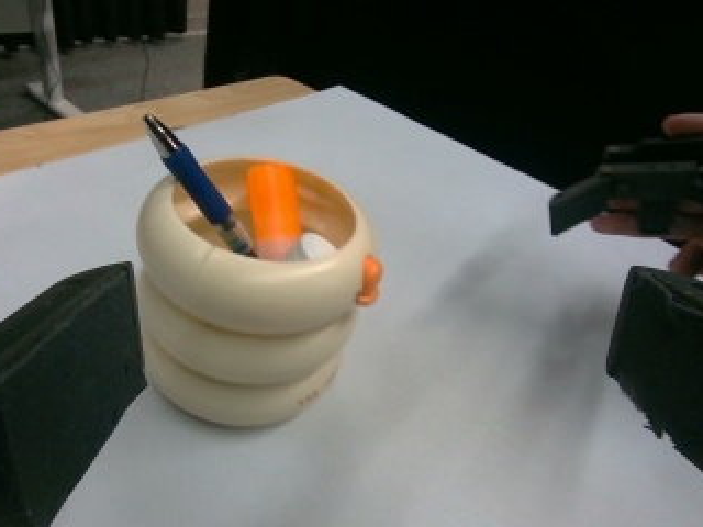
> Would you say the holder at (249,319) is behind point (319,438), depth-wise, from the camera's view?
No.
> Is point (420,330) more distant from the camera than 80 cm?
No.
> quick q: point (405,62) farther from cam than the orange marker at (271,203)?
Yes.
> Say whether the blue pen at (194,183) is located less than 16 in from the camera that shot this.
Yes.
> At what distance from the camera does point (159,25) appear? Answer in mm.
About 2323 mm.
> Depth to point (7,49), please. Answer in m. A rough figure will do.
About 1.88 m.
